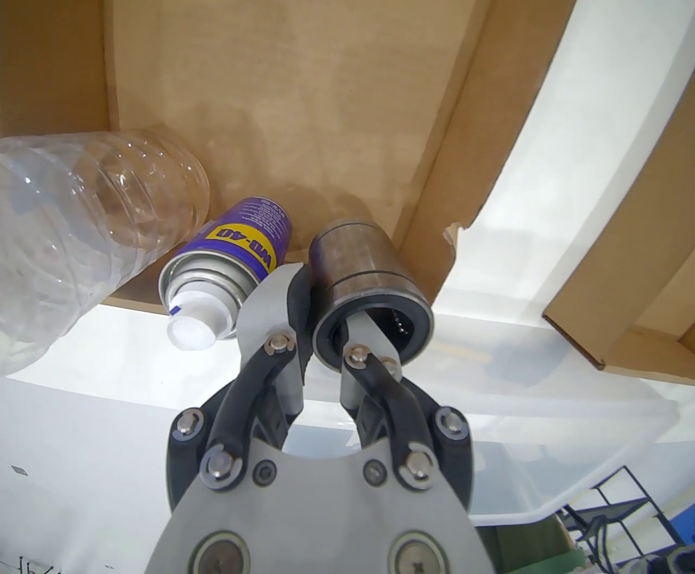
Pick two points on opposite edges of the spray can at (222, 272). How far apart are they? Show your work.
True size ~ 3.3 cm
Edges: (183, 247), (251, 291)
Apparent size = sqrt((251 - 183)**2 + (291 - 247)**2) = 81 px
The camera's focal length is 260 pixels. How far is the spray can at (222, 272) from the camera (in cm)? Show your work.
Distance from the camera = focal length * true size / apparent size = 260 * 3.3 / 81 = 10.6 cm
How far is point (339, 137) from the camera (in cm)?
15.6
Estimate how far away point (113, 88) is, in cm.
13.9
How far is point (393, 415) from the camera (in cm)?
7.2
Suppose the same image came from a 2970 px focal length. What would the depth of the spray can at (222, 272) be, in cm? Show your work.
Distance from the camera = focal length * true size / apparent size = 2970 * 3.3 / 81 = 121.0 cm
